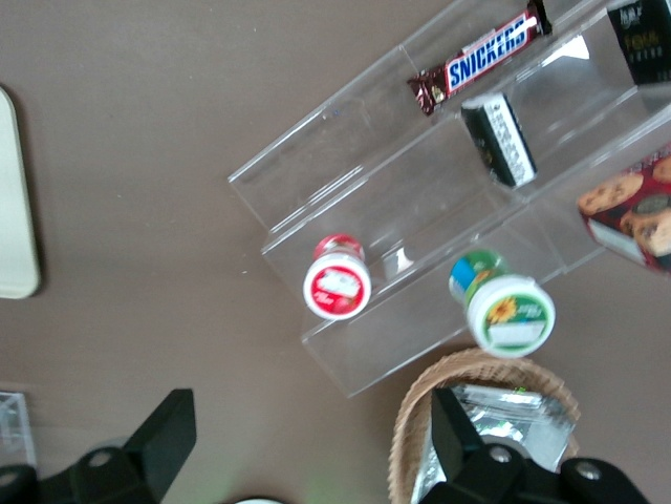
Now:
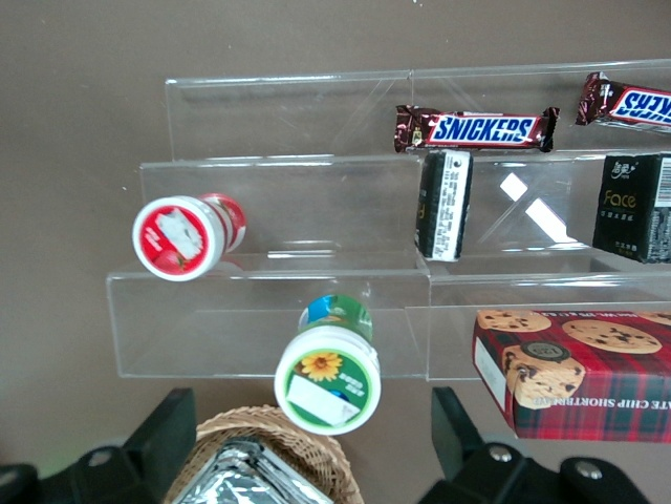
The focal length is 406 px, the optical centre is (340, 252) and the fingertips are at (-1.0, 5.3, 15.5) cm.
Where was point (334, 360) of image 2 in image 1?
[508, 303]
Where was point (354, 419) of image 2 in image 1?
[544, 331]
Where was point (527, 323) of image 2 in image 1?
[624, 188]
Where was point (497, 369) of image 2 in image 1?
[622, 239]
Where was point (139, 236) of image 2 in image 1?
[314, 302]
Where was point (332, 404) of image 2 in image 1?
[524, 331]
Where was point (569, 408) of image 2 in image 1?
out of view
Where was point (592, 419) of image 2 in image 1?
out of view
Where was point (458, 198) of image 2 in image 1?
[512, 130]
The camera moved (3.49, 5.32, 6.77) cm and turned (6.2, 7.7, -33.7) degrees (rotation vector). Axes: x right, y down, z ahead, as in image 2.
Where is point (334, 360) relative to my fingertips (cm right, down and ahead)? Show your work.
Same point in image 1: (508, 303)
Lens distortion: small
With the camera's turn undone = (508, 303) rotated by (-6.2, -7.7, 33.7) degrees = (386, 413)
Shift in y = 413 - 360 = 53 px
Pixels from centre = 413 - 252 = 161 px
Depth = (focal length * move down - pixels from centre * move ahead) / shift = (406 * 5.32 - 161 * 6.77) / 53 = (2159.92 - 1089.97) / 53 = 1069.95 / 53 = 20.2 cm
Right of the camera = (x - centre x) * depth / focal length = (334 - 340) * 20.2 / 406 = -0.3 cm
Down from the camera = (y - centre y) * depth / focal length = (360 - 252) * 20.2 / 406 = 5.4 cm
Offset = (right, down, depth) - fingertips = (-0.3, 5.4, 20.2) - (-1.0, 5.3, 15.5) = (0.7, 0.1, 4.7) cm
Between the fingers? no
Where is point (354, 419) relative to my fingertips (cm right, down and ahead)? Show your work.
Same point in image 1: (544, 331)
Lens distortion: small
With the camera's turn undone = (544, 331) rotated by (-6.2, -7.7, 33.7) degrees = (401, 456)
Shift in x = 401 - 354 = 47 px
Pixels from centre = 401 - 340 = 61 px
Depth = (focal length * move right - pixels from centre * move ahead) / shift = (406 * 3.49 - 61 * 6.77) / 47 = (1416.94 - 412.97) / 47 = 1003.97 / 47 = 21.4 cm
Right of the camera = (x - centre x) * depth / focal length = (354 - 340) * 21.4 / 406 = 0.7 cm
Down from the camera = (y - centre y) * depth / focal length = (419 - 252) * 21.4 / 406 = 8.8 cm
Offset = (right, down, depth) - fingertips = (0.7, 8.8, 21.4) - (-1.0, 5.3, 15.5) = (1.7, 3.5, 5.9) cm
Between the fingers? no
